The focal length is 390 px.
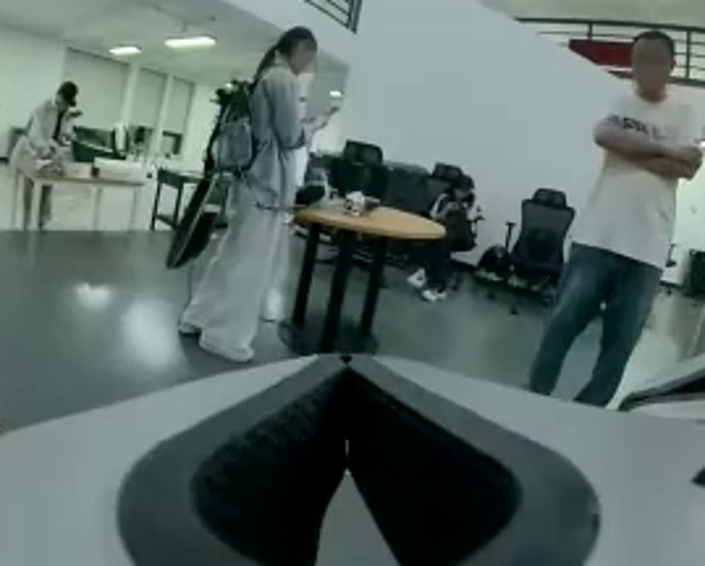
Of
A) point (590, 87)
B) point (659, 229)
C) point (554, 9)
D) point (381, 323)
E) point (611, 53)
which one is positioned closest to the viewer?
point (659, 229)

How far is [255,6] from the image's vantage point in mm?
3398

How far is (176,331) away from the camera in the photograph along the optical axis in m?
1.992

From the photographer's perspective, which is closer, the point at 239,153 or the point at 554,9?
the point at 239,153

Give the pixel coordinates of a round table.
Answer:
[368, 229]

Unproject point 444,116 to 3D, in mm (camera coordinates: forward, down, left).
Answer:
(4264, -1905, -1103)

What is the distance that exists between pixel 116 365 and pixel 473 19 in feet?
15.784

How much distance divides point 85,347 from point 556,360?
2.089 metres

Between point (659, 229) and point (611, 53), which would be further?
point (611, 53)

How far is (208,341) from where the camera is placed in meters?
1.867

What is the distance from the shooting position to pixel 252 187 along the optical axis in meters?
1.610

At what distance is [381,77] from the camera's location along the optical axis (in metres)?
4.568

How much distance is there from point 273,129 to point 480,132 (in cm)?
327.7

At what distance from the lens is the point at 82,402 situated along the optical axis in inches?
51.69

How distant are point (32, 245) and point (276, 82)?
2.393m

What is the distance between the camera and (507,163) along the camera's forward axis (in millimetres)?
4031

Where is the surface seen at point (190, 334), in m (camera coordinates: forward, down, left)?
(1.999, 0.288, 0.824)

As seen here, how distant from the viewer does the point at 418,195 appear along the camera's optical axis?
403.6cm
